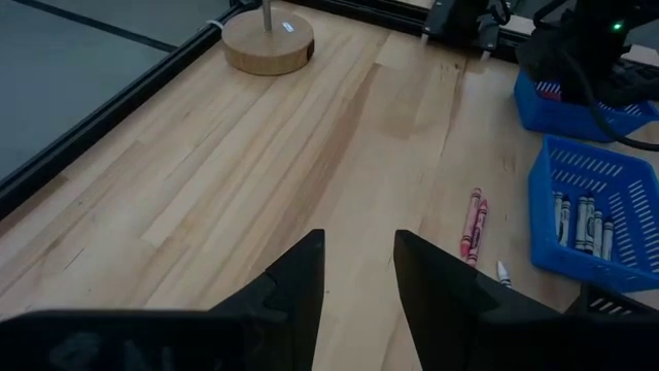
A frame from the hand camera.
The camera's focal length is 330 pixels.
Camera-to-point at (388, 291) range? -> 0.313 meters
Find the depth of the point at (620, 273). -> 0.288 meters
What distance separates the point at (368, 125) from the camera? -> 0.448 meters
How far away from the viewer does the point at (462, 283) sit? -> 0.069 meters
